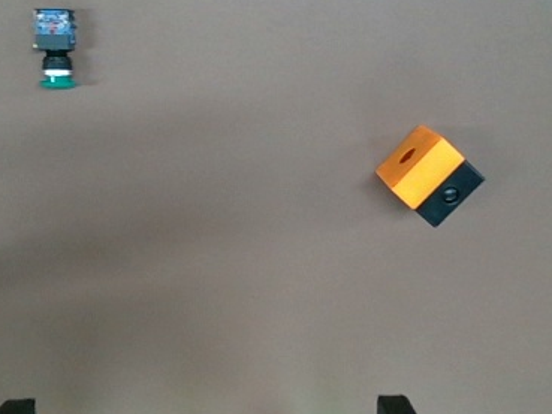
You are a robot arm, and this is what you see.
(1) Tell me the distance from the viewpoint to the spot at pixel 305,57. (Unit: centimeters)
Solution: 61.5 cm
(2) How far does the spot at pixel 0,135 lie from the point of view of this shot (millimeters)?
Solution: 617 mm
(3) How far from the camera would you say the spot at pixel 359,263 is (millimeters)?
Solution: 696 mm
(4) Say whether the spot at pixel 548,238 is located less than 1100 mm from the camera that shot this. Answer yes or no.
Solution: Yes
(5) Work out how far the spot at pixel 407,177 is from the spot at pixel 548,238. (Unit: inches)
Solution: 9.2 in
